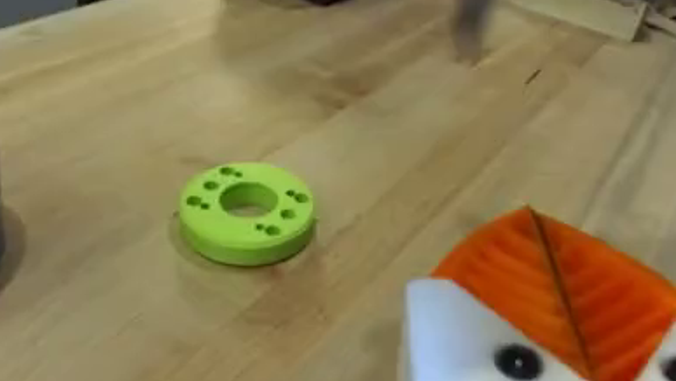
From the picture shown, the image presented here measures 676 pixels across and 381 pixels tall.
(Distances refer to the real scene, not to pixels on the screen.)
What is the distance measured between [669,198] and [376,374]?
32.2cm

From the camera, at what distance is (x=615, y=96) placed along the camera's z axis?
2.160 ft

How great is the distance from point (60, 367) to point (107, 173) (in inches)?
6.65

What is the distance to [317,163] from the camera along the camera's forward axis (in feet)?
1.642

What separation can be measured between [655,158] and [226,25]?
1.483ft

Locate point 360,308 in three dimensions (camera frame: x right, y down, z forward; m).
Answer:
(0.014, 0.071, 0.381)

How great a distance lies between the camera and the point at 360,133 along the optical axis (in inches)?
21.42

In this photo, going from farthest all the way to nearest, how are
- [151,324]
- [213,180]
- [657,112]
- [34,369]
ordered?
[657,112] > [213,180] > [151,324] > [34,369]

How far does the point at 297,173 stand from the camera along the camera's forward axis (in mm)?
487

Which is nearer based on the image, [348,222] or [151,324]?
[151,324]

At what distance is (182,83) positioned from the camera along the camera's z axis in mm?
580

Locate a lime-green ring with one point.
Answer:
[247,212]

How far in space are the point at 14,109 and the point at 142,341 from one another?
0.267 meters

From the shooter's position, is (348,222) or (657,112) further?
(657,112)

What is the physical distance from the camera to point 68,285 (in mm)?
374

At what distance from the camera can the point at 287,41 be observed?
0.678 meters

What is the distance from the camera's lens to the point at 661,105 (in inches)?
25.77

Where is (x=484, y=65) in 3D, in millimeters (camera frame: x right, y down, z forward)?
(160, -135, 686)
